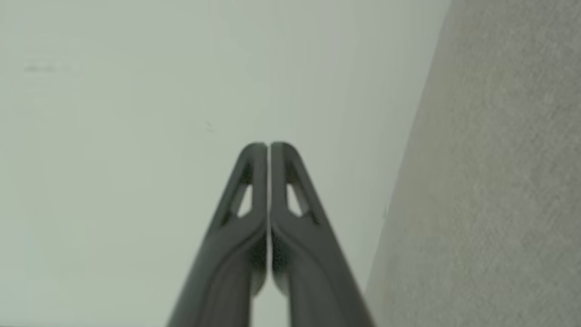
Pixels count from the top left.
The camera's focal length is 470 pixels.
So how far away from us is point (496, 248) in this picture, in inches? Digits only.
11.0
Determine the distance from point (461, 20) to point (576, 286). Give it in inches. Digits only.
8.3
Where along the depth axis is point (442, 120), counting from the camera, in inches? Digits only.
14.8
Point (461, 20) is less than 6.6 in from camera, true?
nope
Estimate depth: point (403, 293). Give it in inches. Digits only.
17.7
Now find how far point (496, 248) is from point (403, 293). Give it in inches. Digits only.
7.3
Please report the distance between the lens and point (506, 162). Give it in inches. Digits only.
10.7
